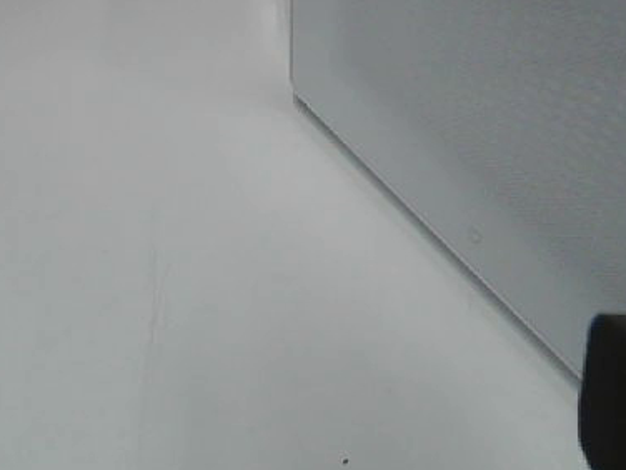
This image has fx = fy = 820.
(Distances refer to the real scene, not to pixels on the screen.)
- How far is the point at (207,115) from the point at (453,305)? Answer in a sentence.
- The straight-line distance between the point at (207,115) and the point at (453,305) is 0.207 m.
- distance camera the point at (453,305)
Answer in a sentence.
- By my estimate, the point at (453,305) is 0.447 m from the camera.
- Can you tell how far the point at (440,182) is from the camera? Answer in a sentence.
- The z-distance from the camera to the point at (440,182) is 0.446 m.
